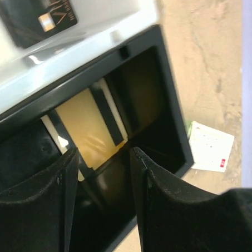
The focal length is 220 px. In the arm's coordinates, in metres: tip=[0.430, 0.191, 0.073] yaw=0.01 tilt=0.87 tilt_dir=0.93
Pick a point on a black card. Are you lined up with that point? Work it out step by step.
Black card: at (38, 14)
Where the gripper would land if lowered straight down: (68, 134)
Error right in the picture ≈ -0.020 m
Error up in the picture ≈ 0.095 m
Picture right, in the arm's axes = (cos(yaw), sin(yaw)) = (cos(0.01), sin(0.01)) = (1.000, 0.010)
Picture up, in the arm's axes = (-sin(yaw), cos(yaw)) = (-0.010, 1.000)
Move = error right · picture right + error up · picture up = -0.020 · (1.000, 0.010) + 0.095 · (-0.010, 1.000) = (-0.021, 0.095) m
New position = tip + move = (0.430, 0.191) + (-0.021, 0.095) = (0.409, 0.286) m
Distance to move = √((-0.021)² + 0.095²) = 0.097 m
Lined up (within 0.02 m)? 0.097 ≥ 0.02, so no
